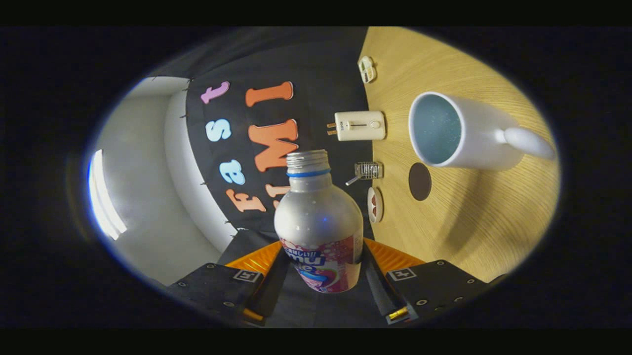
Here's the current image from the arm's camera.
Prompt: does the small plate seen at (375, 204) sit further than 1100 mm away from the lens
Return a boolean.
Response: False

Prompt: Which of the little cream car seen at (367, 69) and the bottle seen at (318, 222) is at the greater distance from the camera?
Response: The little cream car is farther.

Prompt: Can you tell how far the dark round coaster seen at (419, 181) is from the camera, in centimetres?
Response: Its depth is about 30.9 cm.

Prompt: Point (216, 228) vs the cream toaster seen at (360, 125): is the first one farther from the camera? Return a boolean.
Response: True

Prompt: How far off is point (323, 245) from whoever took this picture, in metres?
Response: Roughly 0.096 m.

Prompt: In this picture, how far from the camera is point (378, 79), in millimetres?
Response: It's 350 mm away.

